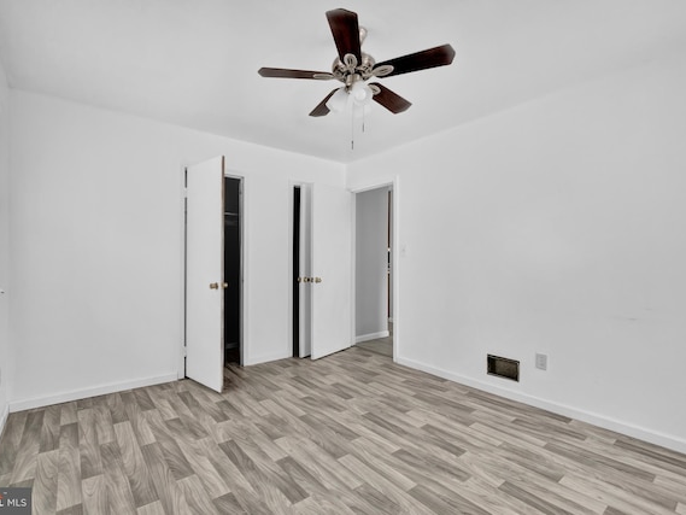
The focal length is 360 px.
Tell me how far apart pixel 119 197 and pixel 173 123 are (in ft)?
2.87

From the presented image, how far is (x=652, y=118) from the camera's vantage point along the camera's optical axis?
244 centimetres

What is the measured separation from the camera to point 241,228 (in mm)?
4038

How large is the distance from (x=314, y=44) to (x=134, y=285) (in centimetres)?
255

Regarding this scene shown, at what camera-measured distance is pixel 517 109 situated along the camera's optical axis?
310 cm

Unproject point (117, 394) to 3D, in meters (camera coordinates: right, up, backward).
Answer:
(-1.96, -1.19, -3.10)

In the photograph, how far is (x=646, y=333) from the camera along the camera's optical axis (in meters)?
2.47

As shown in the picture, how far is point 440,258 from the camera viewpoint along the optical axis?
3701 millimetres

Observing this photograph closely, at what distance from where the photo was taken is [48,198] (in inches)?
113

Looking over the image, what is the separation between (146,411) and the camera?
2.77 meters

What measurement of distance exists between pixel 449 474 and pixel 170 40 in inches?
117

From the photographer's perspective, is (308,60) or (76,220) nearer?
(308,60)

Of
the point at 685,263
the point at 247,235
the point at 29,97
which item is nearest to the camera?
the point at 685,263

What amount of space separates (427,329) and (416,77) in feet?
7.88

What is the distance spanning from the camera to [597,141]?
2666mm

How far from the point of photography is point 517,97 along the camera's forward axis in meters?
2.93

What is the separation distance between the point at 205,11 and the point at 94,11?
590mm

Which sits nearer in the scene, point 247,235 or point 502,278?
point 502,278

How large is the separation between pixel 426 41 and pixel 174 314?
10.2 ft

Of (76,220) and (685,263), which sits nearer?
(685,263)

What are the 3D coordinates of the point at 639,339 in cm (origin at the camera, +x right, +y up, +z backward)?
(199, -55, -249)

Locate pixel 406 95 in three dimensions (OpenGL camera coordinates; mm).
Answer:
(499, 1271, -2872)

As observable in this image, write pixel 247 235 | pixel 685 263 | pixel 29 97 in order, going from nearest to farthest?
pixel 685 263 → pixel 29 97 → pixel 247 235
